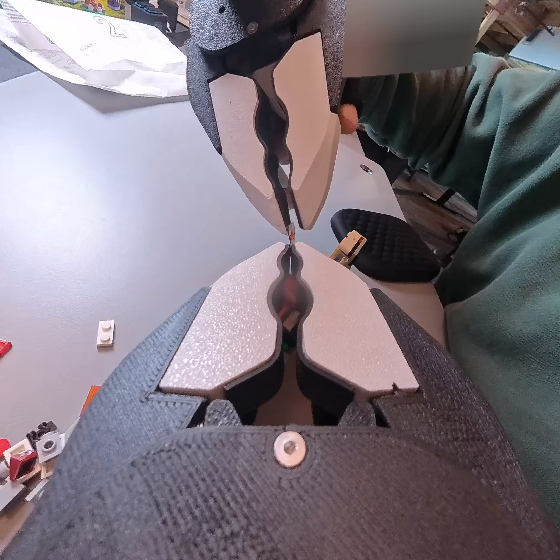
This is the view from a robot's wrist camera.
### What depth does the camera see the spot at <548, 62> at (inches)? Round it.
About 172 inches.

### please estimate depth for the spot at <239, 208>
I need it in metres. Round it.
About 0.32 metres.

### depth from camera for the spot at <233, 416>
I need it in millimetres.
About 60 millimetres.

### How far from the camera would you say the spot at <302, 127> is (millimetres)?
About 127 millimetres.

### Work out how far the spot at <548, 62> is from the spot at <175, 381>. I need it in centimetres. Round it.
About 759 centimetres.

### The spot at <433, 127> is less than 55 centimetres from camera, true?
Yes.

